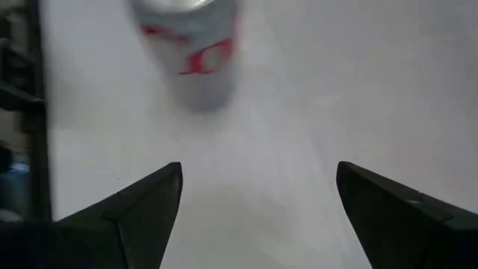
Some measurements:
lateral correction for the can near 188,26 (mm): 38 to the left
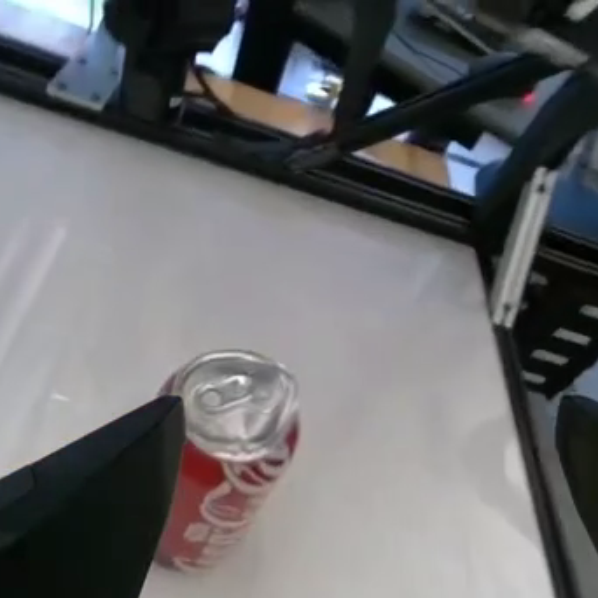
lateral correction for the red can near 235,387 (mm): 42 to the left
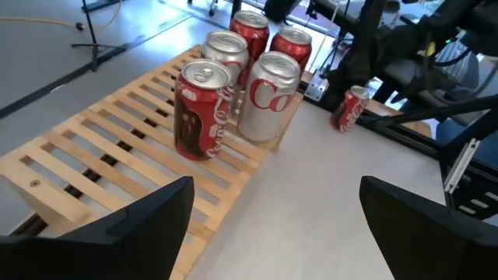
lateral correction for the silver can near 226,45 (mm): 43 to the left
